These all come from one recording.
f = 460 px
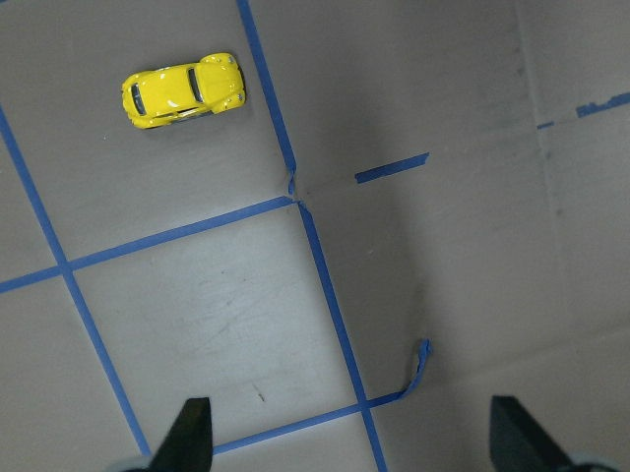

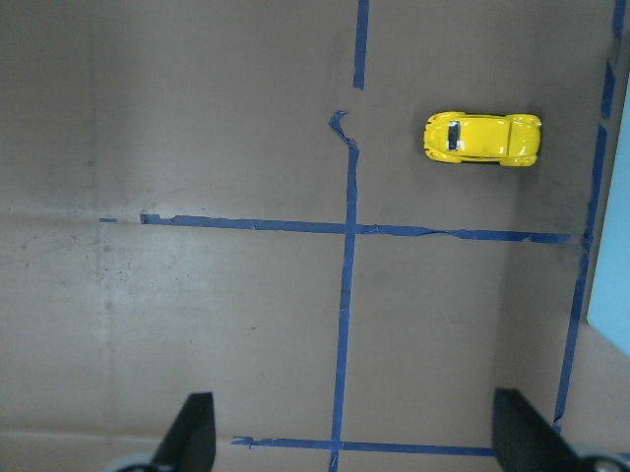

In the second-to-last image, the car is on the left.
